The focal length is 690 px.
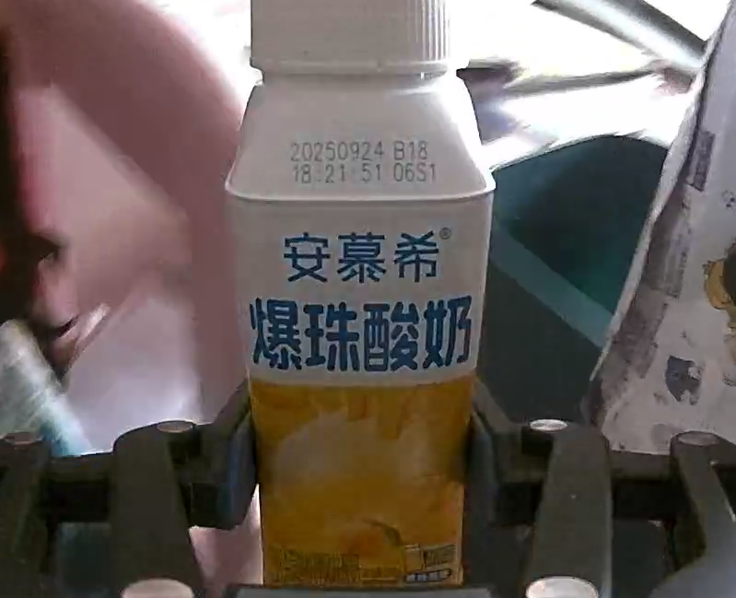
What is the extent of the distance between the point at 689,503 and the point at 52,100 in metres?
0.719

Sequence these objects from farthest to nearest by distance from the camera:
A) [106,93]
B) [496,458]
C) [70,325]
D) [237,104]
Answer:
1. [70,325]
2. [106,93]
3. [237,104]
4. [496,458]

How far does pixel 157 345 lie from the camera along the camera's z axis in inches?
33.31

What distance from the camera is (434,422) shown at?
0.114 metres

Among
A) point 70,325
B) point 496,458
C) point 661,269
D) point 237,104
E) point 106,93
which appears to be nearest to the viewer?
point 496,458

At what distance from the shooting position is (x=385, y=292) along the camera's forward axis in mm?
111

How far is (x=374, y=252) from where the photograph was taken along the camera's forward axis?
108mm

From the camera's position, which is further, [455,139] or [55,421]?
[55,421]

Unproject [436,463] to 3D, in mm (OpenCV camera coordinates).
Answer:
(12, 28, 116)

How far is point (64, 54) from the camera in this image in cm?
55.7

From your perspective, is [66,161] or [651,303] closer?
[651,303]

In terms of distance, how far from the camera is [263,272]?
0.357 feet

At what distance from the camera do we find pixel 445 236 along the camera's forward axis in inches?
4.23

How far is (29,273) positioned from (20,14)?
0.271 m

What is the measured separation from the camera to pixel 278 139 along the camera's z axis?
104 mm

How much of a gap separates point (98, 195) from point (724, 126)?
76.2 centimetres

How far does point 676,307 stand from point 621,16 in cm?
54.0

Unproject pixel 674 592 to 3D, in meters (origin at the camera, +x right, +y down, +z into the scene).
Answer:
(0.031, 0.031, 0.061)

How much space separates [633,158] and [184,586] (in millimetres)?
424

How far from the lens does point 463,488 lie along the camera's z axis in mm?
120

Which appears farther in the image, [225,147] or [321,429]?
[225,147]

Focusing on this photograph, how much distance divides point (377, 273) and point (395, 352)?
1.5 cm

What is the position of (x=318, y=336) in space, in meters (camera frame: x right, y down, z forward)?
(-0.008, 0.006, 0.113)
